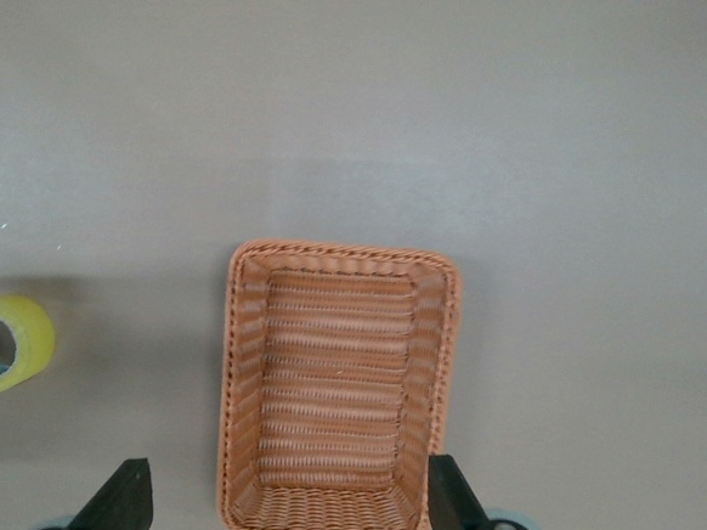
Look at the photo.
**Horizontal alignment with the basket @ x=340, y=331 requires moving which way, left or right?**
Right, that's it.

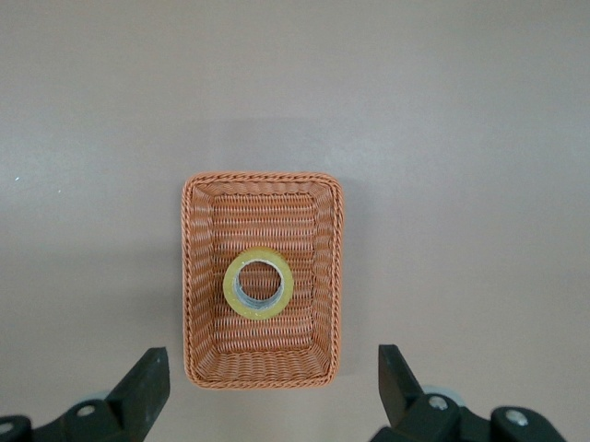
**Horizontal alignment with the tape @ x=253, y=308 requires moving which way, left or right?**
Left, that's it.

